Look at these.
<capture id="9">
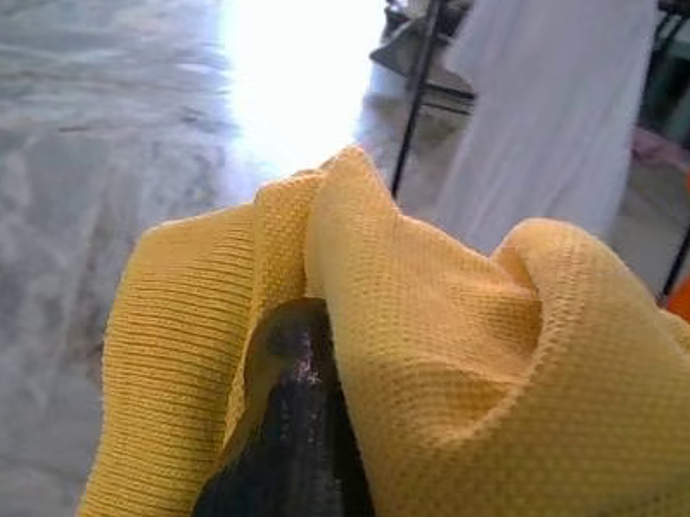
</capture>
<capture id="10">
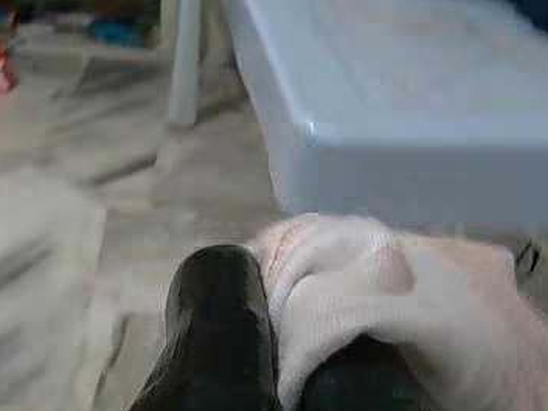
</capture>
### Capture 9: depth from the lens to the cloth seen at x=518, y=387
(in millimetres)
58

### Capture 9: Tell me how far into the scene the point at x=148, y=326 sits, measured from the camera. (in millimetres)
99

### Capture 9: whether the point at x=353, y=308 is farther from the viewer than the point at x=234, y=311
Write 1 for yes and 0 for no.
0

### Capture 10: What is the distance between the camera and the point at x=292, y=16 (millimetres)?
354

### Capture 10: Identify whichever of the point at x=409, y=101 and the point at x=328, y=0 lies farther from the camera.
point at x=328, y=0

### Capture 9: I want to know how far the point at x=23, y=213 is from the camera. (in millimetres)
1272

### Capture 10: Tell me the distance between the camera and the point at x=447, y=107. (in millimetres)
280

